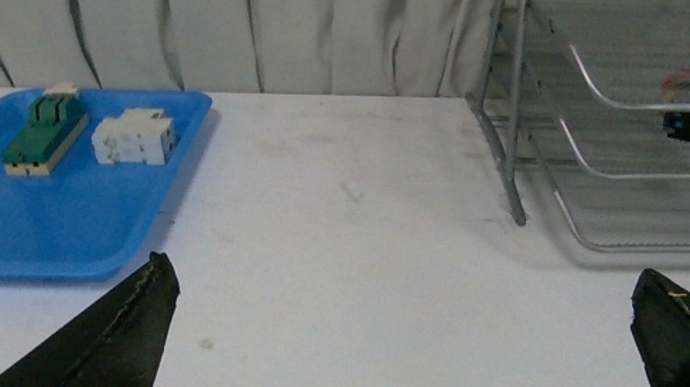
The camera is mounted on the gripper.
**Which horizontal direction in the frame leads the white blocky component to the flat blue tray at pixel 21,187?
Options: right | left**
left

**Is the green-topped cream block at pixel 45,133 too wide for the jaws at an opening of 3.1 cm?
Options: No | Yes**
Yes

**Would the white blocky component be too wide to fit between fingers spread 10 cm apart?
Options: No | Yes**
No

**How far should the flat blue tray at pixel 21,187 move left/right, up/down and forward/back, in the camera's frame, to reach where the green-topped cream block at pixel 45,133 is?
Options: right: 1.2 cm / down: 5.5 cm / forward: 2.5 cm | right: 1.2 cm / up: 5.5 cm / forward: 2.5 cm**
right: 1.2 cm / up: 5.5 cm / forward: 2.5 cm

